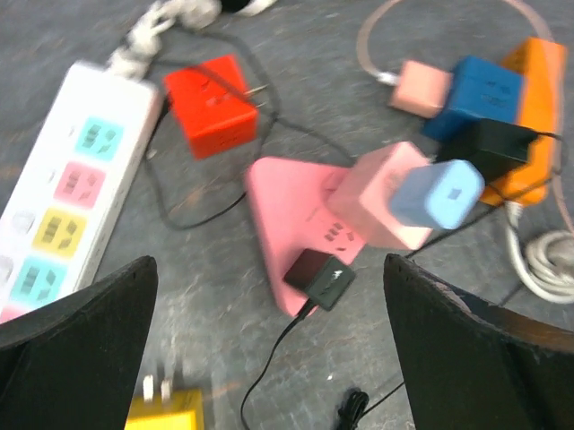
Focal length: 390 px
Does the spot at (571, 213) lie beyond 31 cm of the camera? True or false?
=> true
